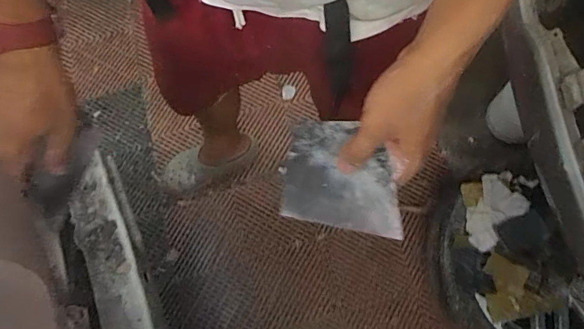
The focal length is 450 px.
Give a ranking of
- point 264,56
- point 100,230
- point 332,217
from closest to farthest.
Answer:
1. point 332,217
2. point 264,56
3. point 100,230

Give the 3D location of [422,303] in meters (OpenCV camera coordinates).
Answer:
(0.333, 0.352, 1.128)

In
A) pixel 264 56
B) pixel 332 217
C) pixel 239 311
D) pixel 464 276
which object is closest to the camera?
pixel 332 217

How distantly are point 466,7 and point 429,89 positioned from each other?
0.06m

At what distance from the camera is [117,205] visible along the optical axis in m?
0.83

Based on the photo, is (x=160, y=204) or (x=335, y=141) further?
(x=160, y=204)

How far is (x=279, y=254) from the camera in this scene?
123.4 centimetres

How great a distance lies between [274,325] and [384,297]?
0.30 metres

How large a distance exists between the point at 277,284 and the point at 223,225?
0.22 meters

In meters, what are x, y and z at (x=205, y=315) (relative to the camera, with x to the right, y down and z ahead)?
(-0.221, 0.391, 1.202)

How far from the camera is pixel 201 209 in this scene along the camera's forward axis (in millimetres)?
1279

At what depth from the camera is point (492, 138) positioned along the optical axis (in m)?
1.10

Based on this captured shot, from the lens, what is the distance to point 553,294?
944mm

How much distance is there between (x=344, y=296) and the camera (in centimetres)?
119.7

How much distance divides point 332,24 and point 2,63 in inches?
11.19

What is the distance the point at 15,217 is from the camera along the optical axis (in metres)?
0.61

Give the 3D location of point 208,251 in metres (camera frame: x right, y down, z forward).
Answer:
(-0.222, 0.234, 1.250)

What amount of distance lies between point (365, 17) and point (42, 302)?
1.635ft

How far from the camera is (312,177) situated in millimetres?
439

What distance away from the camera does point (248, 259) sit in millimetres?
1236

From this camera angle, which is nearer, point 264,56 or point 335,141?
point 335,141

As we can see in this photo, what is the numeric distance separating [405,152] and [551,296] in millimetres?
815

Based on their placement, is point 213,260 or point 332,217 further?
point 213,260
